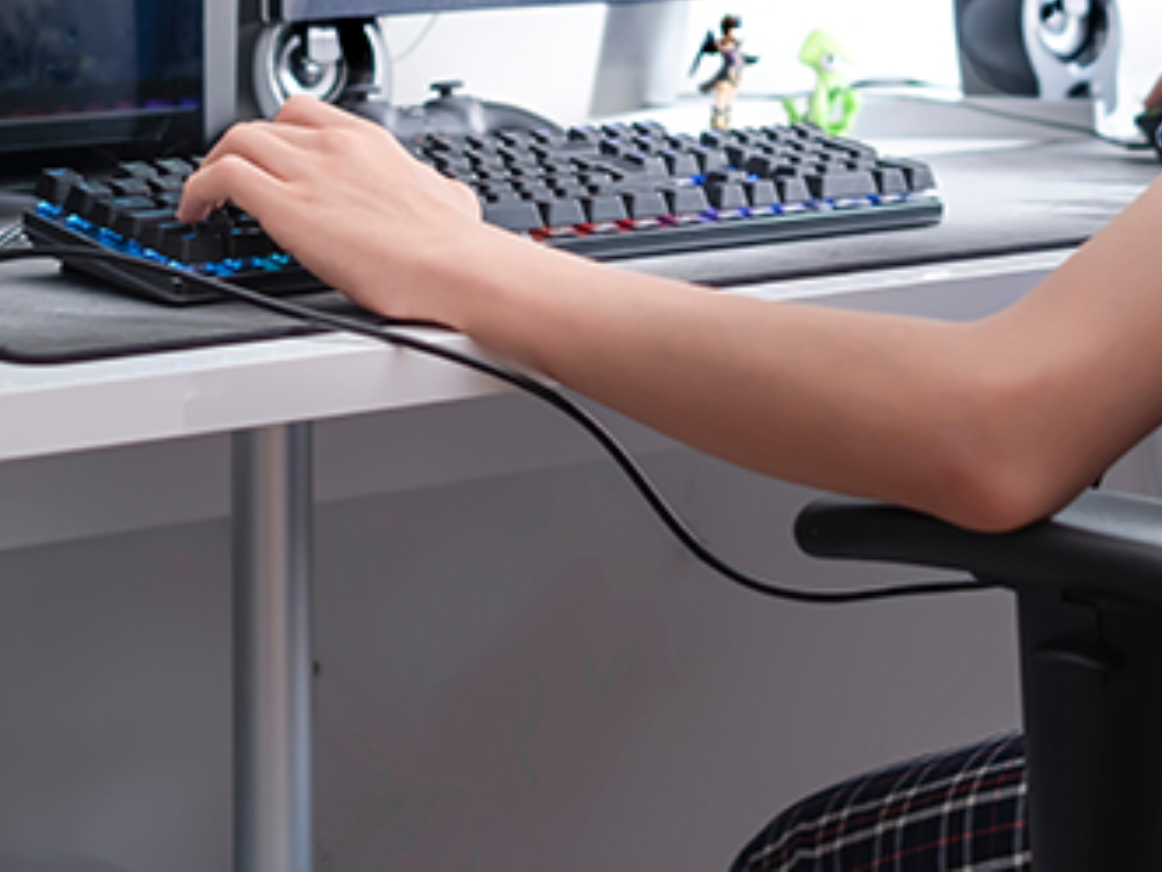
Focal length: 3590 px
1. Which one is less deep in the scene, the point at (652, 187) or the point at (411, 537)?
The point at (652, 187).
2. Which one is less deep in the scene, the mechanical keyboard at (512, 194) or the point at (890, 404)?
The point at (890, 404).
3. Please compute the straight-line distance between the mechanical keyboard at (512, 194) and the point at (890, 404).
1.1 ft.
4. What's the distance to the point at (1072, 99) from the camera position?
7.3 ft.
5. Tell me the distance between the point at (1072, 99) and the point at (411, 537).
1.6 ft.
